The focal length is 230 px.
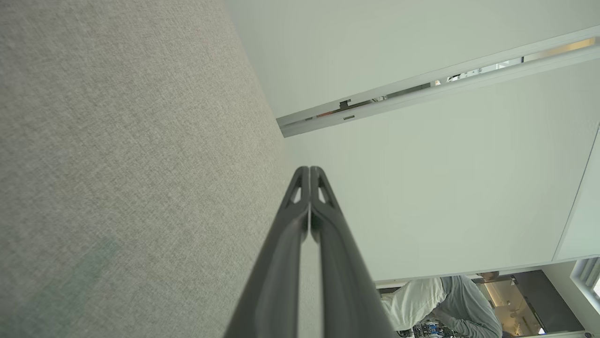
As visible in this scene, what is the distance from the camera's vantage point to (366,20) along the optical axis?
0.599 m

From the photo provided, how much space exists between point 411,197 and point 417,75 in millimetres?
466

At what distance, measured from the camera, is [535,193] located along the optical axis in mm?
819

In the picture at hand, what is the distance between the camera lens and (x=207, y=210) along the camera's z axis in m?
0.206

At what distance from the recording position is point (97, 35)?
14.8cm

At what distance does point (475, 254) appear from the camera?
103.7 centimetres

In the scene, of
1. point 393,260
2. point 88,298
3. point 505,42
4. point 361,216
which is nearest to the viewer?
point 88,298

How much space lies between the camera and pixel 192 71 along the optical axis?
0.229m

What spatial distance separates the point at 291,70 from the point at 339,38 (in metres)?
0.161

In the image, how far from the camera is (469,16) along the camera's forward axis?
56.4 centimetres

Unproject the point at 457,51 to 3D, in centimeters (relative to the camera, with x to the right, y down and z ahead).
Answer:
(42.9, -30.1, 61.1)

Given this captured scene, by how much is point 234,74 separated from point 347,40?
0.444m

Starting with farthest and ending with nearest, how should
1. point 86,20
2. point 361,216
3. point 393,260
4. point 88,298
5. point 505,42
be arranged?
point 393,260, point 361,216, point 505,42, point 86,20, point 88,298

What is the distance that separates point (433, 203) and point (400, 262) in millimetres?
400

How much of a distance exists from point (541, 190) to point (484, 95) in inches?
19.12

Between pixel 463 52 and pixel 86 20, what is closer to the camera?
pixel 86 20

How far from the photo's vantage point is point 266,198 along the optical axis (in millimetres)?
307

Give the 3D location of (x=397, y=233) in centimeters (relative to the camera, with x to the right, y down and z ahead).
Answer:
(43.0, 31.9, 100.9)

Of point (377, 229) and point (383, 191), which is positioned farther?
point (377, 229)

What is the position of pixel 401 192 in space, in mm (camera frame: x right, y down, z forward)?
(389, 119, 882)

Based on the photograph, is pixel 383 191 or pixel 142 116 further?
pixel 383 191

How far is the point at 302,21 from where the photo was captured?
0.618m

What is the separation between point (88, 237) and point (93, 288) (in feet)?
0.092
